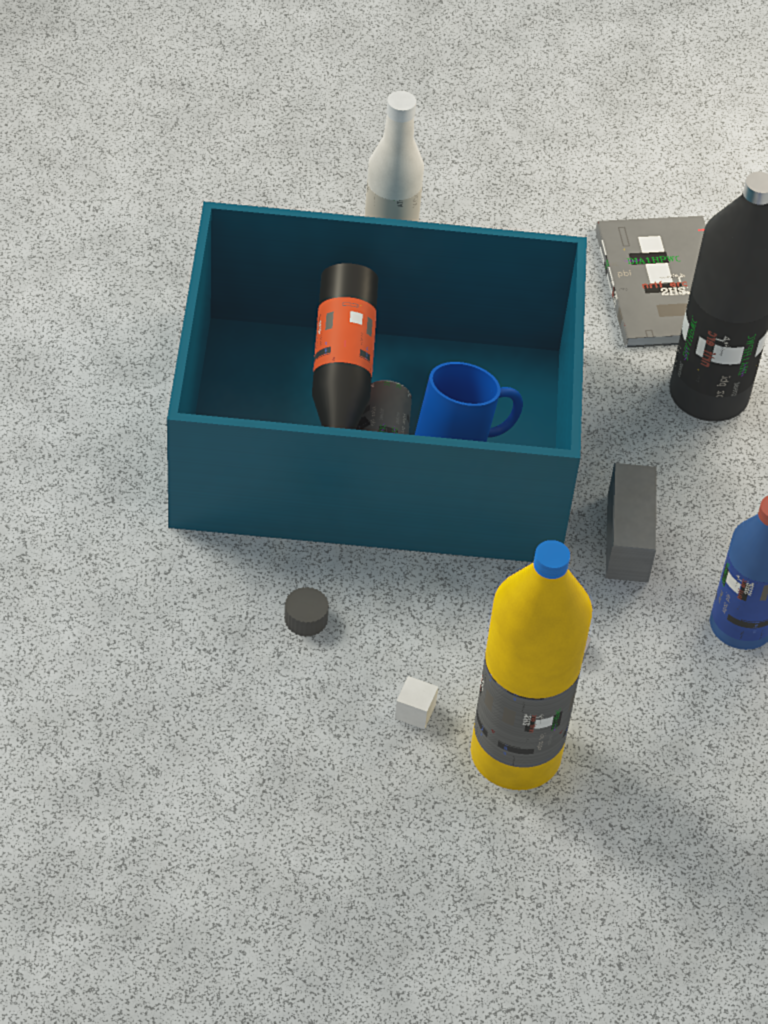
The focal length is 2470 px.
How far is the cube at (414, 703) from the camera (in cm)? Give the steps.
Physical size ≈ 4.3 cm
Opposite edges: (408, 723), (423, 681)
Apparent size = √((423 - 408)² + (723 - 681)²) = 45 px
Depth = focal length · physical size / apparent size = 2470 · 4.3 / 45 = 236.0 cm
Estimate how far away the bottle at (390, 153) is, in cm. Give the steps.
Physical size ≈ 5.1 cm
Opposite edges: (373, 152), (421, 157)
Apparent size = √((421 - 373)² + (157 - 152)²) = 48 px
Depth = focal length · physical size / apparent size = 2470 · 5.1 / 48 = 262.4 cm
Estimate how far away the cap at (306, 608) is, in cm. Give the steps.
Physical size ≈ 4.9 cm
Opposite edges: (304, 636), (308, 587)
Apparent size = √((308 - 304)² + (636 - 587)²) = 49 px
Depth = focal length · physical size / apparent size = 2470 · 4.9 / 49 = 247.0 cm
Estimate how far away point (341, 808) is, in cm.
231.5
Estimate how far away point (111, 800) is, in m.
2.306
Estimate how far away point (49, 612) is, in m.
2.435
